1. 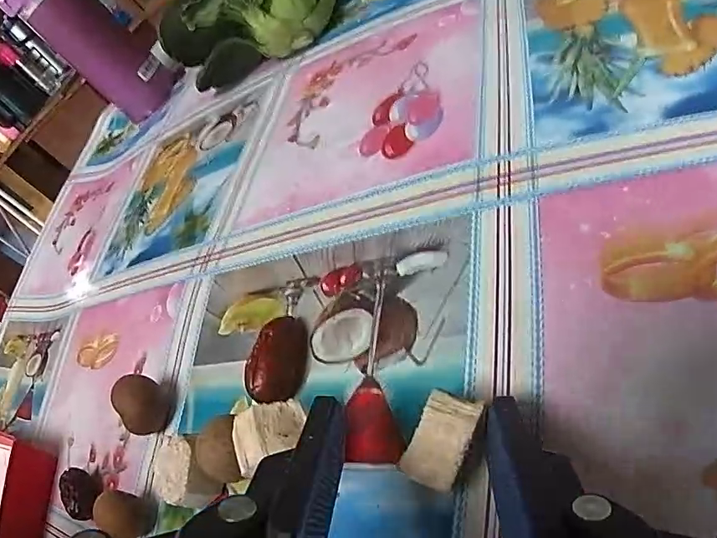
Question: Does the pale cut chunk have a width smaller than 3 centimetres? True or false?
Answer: True.

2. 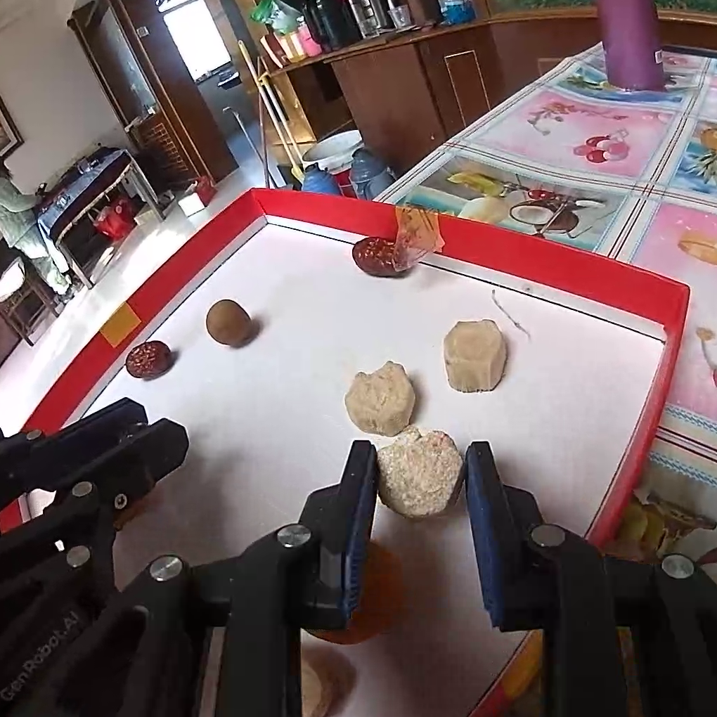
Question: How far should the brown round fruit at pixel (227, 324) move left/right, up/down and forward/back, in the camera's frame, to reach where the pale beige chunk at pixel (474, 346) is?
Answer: 10.8 centimetres to the right, 1.0 centimetres down, 3.8 centimetres back.

